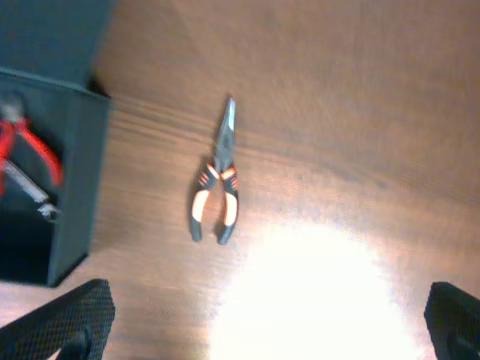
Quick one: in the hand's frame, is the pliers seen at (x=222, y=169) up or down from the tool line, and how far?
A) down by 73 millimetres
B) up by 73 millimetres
A
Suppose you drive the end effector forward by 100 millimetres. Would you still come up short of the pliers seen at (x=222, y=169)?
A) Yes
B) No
A
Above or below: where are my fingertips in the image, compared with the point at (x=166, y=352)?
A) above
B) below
A
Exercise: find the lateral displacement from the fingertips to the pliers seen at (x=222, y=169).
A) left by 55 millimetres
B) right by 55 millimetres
A
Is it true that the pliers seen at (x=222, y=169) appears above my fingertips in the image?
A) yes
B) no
A
